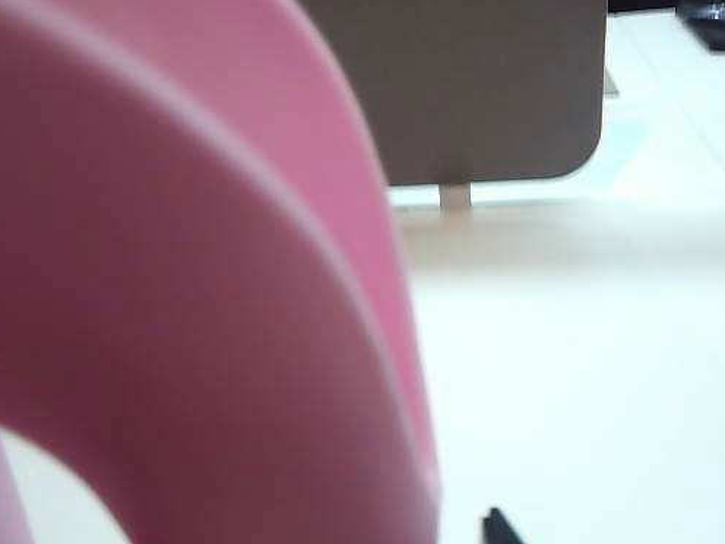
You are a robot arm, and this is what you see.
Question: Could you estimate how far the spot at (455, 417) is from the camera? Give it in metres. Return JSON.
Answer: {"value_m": 0.297}

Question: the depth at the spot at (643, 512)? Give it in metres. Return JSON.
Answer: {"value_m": 0.238}

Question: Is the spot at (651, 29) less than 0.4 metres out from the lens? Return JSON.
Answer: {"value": false}

